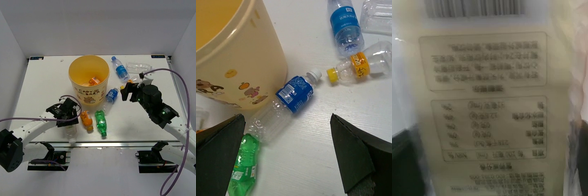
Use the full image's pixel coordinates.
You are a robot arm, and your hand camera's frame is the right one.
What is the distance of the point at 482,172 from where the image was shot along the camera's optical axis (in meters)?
0.13

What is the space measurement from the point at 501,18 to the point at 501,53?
0.01 meters

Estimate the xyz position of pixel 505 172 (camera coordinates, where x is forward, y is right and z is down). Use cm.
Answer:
(13.2, 0.7, 3.5)

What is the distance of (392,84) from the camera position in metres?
0.18

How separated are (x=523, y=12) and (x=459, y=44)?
0.089ft

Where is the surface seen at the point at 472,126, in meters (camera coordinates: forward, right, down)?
(0.122, -0.007, 0.012)

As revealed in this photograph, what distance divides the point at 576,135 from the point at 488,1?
2.99 inches

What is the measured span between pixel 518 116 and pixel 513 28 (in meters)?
0.04

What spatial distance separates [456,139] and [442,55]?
3.8cm

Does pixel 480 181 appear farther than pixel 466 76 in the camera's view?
Yes

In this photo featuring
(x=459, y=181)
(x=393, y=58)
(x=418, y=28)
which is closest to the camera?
(x=418, y=28)

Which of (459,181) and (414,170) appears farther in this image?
(459,181)

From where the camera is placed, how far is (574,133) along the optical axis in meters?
0.14

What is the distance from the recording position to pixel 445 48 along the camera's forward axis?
10.9 cm

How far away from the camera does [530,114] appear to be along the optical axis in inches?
4.72

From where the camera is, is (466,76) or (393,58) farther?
(393,58)

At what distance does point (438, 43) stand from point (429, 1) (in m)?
0.01

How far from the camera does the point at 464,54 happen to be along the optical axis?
4.32 inches

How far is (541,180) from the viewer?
13.4 centimetres

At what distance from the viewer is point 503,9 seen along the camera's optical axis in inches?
4.09

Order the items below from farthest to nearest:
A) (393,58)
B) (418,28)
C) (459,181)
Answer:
(393,58), (459,181), (418,28)

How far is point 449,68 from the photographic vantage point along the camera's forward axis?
112 mm

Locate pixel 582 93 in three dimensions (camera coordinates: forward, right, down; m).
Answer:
(0.179, 0.061, -0.003)
